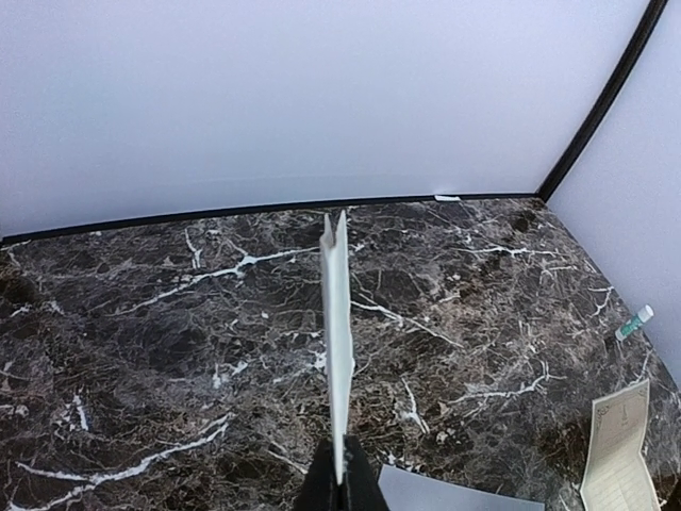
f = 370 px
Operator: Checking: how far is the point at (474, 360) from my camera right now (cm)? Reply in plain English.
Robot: The distance between the lens and the point at (474, 360) is 44.3 cm.
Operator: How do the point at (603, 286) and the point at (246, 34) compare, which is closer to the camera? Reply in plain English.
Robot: Of the point at (603, 286) and the point at (246, 34), nearest the camera position is the point at (246, 34).
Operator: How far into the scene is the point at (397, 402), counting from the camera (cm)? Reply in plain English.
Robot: The distance between the lens and the point at (397, 402) is 38.0 cm.
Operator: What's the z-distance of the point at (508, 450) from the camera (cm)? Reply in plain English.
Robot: The distance from the camera to the point at (508, 450) is 36.1 cm.
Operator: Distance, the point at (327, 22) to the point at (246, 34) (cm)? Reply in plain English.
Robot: The segment joining the point at (327, 22) and the point at (246, 34) has a length of 9.8 cm.
